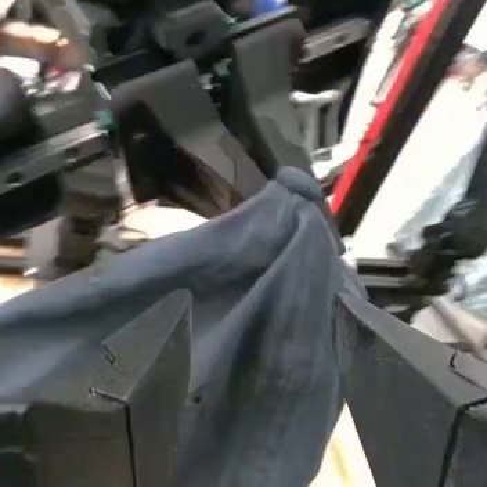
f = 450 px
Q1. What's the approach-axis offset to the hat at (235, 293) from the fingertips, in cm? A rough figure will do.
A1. about 2 centimeters

